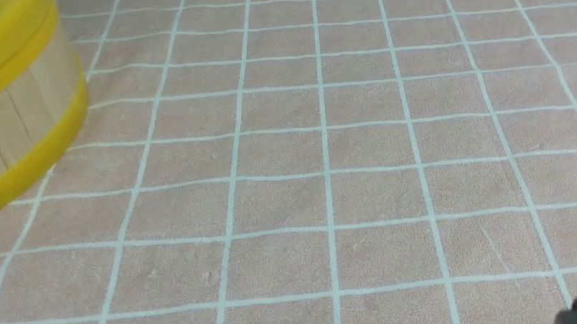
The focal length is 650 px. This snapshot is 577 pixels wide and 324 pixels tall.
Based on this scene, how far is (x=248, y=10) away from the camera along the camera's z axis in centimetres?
49.2

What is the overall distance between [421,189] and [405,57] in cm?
12.7

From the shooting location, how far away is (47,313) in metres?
0.294

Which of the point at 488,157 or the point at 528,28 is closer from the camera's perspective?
the point at 488,157

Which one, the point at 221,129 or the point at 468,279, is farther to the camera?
the point at 221,129

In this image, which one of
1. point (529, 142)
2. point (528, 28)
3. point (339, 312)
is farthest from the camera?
point (528, 28)

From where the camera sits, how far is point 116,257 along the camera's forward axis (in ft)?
1.032

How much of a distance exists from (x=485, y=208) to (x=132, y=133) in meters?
0.205

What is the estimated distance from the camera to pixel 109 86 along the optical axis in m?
0.433

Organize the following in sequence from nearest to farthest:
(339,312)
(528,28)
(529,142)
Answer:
(339,312)
(529,142)
(528,28)

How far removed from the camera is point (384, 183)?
1.083ft

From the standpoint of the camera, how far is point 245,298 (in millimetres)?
285

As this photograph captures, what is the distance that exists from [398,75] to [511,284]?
172 millimetres

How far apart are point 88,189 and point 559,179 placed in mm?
242

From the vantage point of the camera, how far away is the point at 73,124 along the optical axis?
388 millimetres

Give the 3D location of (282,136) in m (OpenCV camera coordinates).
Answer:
(-0.003, -0.014, 0.370)

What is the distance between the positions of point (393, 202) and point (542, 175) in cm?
7.7

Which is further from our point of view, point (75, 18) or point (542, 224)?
point (75, 18)

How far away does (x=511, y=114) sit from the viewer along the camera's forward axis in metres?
0.359

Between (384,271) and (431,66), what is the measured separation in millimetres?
170

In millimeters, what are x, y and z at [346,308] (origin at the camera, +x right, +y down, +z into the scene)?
(25, 62, 273)

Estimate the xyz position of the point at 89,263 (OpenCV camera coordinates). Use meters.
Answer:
(-0.092, 0.047, 0.313)

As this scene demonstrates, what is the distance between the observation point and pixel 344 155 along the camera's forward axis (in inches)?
13.77
